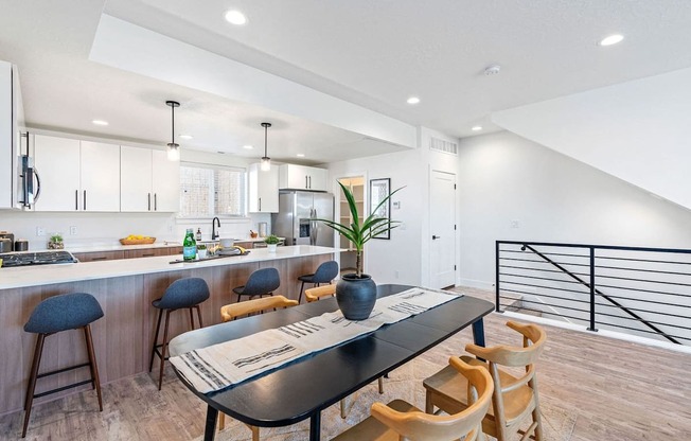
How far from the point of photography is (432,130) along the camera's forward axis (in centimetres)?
538

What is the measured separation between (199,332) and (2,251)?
3.63 metres

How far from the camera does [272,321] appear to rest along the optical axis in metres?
1.76

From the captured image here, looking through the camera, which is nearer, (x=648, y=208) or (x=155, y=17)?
(x=155, y=17)

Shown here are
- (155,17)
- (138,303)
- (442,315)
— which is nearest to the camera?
(442,315)

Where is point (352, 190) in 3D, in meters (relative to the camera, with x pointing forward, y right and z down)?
(7.71, 0.17, -0.73)

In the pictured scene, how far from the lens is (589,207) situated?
15.0ft

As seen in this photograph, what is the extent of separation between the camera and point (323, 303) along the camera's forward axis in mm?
2098

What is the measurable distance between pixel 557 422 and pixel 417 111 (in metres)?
3.70

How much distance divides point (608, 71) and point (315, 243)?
4.86m

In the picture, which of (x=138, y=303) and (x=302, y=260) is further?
(x=302, y=260)

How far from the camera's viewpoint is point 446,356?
301 cm

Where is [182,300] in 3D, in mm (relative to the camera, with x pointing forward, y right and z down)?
(2568, -1306, 642)

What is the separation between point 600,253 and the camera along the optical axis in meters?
4.57

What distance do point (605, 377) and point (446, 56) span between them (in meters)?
3.01

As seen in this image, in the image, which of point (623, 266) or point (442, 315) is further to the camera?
point (623, 266)

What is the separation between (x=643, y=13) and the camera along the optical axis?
2287 mm

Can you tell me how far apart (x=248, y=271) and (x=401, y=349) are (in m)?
2.39

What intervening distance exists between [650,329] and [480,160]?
3.31 meters

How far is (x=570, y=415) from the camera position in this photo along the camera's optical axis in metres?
2.13

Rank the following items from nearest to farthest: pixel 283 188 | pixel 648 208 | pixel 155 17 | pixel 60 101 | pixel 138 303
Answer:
pixel 155 17, pixel 138 303, pixel 60 101, pixel 648 208, pixel 283 188

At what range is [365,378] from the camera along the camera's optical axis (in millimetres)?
1162

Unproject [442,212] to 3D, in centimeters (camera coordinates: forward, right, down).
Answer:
(557, 169, -14)
